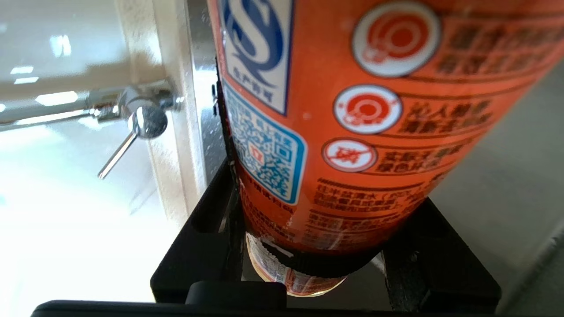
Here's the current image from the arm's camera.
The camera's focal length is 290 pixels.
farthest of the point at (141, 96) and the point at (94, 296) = point at (94, 296)
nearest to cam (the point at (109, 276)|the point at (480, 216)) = point at (480, 216)
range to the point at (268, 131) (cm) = 6
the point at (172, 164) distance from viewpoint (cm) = 55
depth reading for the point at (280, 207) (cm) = 8
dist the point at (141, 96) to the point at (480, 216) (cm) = 44
